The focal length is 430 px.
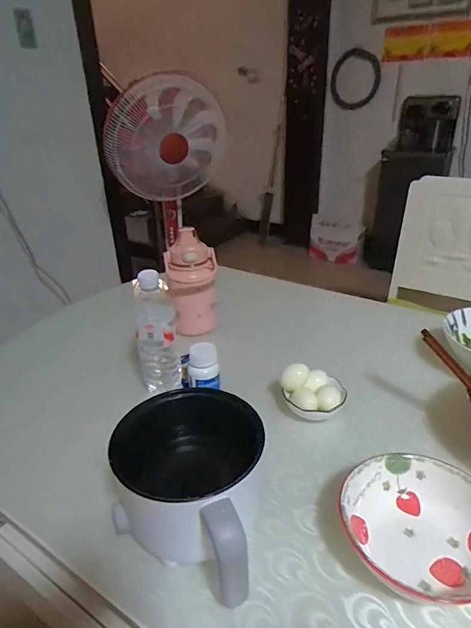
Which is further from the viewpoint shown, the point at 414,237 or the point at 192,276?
the point at 414,237

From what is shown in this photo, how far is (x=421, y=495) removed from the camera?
534 millimetres

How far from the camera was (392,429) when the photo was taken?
0.69 m

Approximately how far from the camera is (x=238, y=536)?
1.321ft

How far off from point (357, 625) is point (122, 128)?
1331 mm

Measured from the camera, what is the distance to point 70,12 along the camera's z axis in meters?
1.18

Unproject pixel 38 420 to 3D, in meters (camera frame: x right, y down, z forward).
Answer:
(-0.547, 0.296, 1.181)

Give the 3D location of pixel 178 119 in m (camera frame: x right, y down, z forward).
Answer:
(-0.185, -0.630, 1.382)

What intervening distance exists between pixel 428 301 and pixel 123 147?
47.91 inches

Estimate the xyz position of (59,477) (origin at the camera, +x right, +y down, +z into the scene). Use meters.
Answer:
(-0.526, 0.490, 1.276)

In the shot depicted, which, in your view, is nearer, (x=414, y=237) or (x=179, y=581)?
(x=179, y=581)

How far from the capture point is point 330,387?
27.41 inches

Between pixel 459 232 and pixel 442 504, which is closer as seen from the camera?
pixel 442 504

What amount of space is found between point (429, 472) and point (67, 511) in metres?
1.16

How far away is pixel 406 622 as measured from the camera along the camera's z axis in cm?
43.2

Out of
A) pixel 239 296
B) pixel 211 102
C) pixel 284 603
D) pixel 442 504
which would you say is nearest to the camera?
pixel 284 603

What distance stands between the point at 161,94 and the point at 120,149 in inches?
9.15

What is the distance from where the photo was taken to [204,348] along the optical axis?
0.71m

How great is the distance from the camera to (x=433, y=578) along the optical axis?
0.46 metres

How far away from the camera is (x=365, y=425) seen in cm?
70.0

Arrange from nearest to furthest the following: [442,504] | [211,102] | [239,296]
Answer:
[442,504], [239,296], [211,102]

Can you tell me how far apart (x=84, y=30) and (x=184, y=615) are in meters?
1.48

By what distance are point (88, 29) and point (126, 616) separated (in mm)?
1494
